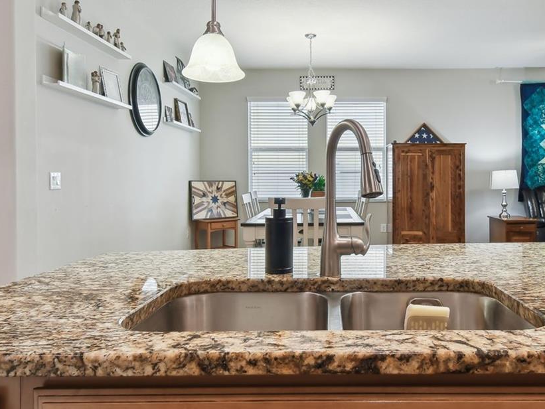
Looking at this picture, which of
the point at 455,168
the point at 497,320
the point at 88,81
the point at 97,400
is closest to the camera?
the point at 97,400

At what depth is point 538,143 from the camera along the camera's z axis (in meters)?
6.02

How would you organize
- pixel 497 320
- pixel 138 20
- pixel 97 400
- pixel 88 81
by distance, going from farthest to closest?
1. pixel 138 20
2. pixel 88 81
3. pixel 497 320
4. pixel 97 400

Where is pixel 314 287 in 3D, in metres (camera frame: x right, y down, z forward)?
(0.11, 0.20, 1.18)

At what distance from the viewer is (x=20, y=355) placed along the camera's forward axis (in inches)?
28.8

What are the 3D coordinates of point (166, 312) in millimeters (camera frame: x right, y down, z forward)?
(-234, 246, 1156)

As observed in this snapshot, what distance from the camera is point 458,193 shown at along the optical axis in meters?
5.68

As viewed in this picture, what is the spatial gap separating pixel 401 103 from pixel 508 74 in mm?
1516

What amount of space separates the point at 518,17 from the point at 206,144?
13.7 feet

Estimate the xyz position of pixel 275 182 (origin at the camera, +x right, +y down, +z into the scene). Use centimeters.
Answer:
(8, -31, 662)

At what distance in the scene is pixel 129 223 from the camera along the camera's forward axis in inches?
171

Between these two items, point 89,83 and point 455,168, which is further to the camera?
point 455,168

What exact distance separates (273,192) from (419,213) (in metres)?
2.05

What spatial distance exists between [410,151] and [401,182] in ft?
1.30

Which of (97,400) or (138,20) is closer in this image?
(97,400)

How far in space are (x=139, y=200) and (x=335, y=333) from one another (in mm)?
3988

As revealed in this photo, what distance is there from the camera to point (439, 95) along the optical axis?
6250 millimetres

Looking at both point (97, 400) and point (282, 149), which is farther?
point (282, 149)

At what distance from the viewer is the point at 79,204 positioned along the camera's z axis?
349 centimetres

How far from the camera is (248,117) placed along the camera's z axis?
6.57 m

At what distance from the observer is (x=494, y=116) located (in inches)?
243

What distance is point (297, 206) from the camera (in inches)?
110

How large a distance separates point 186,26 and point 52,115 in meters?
2.14
